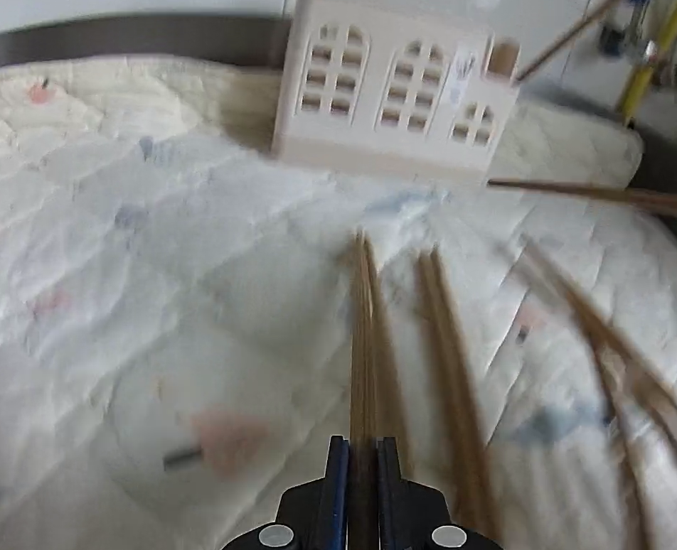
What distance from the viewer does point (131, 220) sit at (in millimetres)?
239

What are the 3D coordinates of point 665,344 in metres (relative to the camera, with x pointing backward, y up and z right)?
(-0.246, -0.041, 0.232)

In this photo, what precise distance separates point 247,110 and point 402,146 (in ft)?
0.460

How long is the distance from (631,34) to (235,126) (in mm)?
463

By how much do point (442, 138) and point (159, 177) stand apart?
21.9 cm

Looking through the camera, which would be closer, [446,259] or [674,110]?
[446,259]

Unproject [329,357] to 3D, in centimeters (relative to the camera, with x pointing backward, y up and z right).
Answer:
(-18.1, -3.4, -0.4)

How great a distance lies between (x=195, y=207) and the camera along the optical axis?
26.1cm

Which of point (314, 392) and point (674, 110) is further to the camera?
point (674, 110)

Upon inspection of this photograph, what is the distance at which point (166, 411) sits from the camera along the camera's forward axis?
0.144 m

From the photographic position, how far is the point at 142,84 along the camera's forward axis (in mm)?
334

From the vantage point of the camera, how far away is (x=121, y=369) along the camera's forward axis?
154 mm

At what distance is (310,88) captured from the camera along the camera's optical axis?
0.309m

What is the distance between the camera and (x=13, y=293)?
17.4cm

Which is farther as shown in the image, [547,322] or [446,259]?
[446,259]

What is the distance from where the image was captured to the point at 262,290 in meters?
0.208

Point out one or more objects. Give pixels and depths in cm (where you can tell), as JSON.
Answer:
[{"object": "chopstick", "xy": [363, 449]}, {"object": "quilt", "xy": [77, 342], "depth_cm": 16.0}]

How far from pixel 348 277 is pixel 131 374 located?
0.120 metres
